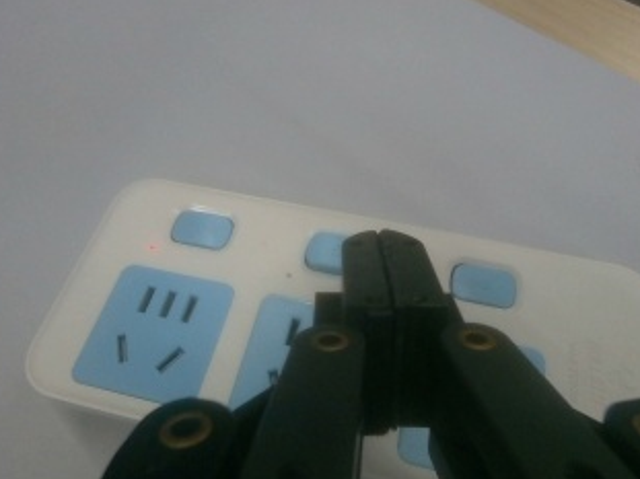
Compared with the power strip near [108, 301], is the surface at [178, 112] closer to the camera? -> nope
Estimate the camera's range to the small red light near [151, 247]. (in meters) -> ~0.135 m
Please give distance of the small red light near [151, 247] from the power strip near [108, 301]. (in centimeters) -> ~1.9 cm
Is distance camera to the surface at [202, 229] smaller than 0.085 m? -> nope
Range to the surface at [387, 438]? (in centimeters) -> ~9.7 cm
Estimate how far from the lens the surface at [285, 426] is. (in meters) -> ~0.054 m
